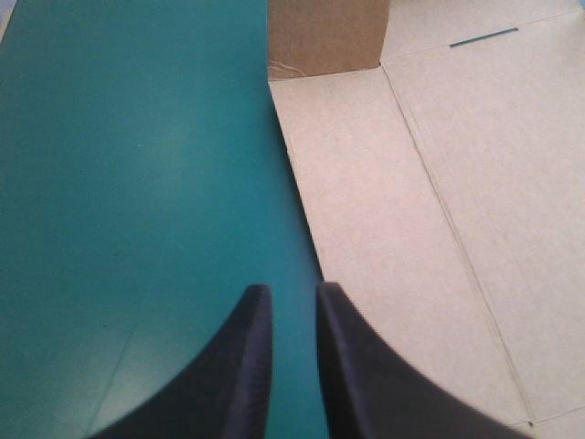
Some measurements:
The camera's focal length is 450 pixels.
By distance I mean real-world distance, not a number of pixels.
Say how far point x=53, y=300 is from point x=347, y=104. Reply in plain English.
The distance is about 23.6cm.
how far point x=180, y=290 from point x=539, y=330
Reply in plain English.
Estimated: 21.6cm.
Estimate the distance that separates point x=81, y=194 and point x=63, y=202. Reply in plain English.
The distance is about 1.3cm.
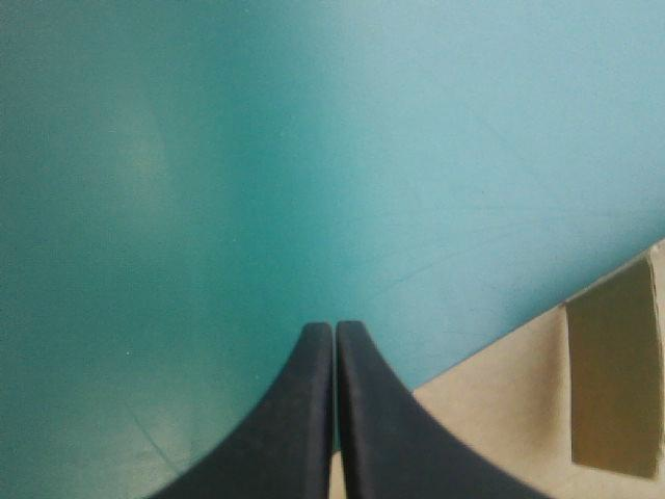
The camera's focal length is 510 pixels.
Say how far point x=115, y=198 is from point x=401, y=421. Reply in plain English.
The distance is about 27.5cm.
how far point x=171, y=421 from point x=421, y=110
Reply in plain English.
Estimated: 23.2cm.
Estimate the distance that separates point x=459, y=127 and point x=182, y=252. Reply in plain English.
The distance is about 18.3cm.
